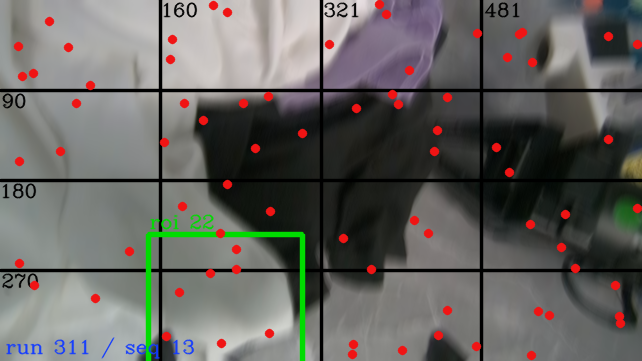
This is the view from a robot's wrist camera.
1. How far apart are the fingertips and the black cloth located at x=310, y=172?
7.8 cm
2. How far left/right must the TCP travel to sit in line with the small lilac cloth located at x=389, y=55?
Right by 4.2 cm
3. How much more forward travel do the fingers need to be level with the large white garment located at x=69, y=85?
5.5 cm
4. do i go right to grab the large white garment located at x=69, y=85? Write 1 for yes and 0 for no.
0
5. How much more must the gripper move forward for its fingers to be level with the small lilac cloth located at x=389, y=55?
9.4 cm
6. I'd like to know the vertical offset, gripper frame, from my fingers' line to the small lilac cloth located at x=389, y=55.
Up by 6.9 cm
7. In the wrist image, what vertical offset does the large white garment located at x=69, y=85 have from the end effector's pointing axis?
Up by 6.4 cm
